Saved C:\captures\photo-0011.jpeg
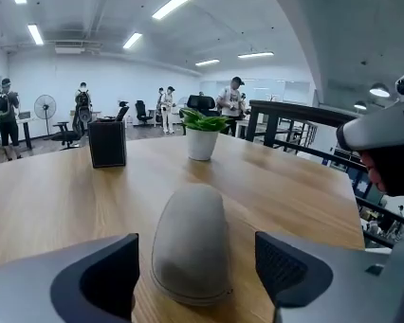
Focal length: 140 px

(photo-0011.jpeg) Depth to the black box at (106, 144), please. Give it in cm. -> 31.6
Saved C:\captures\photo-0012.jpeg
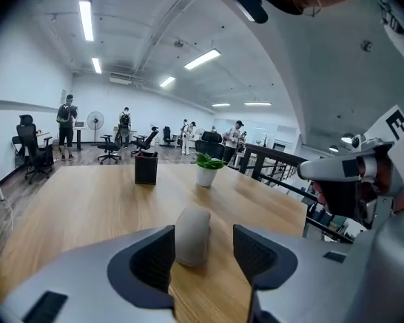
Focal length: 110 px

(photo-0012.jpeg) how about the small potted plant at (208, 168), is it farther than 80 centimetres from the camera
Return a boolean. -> false
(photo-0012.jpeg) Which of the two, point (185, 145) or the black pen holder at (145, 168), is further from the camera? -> point (185, 145)
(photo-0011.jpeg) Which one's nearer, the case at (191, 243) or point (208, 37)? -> case at (191, 243)
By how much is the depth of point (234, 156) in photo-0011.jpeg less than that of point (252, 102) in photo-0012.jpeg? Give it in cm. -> 370.4
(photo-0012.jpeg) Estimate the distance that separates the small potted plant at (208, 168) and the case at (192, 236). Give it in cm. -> 31.8
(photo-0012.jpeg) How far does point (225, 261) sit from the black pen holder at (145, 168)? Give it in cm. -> 40.3
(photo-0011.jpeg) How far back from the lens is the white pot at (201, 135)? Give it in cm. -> 40.2
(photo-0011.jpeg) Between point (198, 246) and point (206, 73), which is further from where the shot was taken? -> point (206, 73)
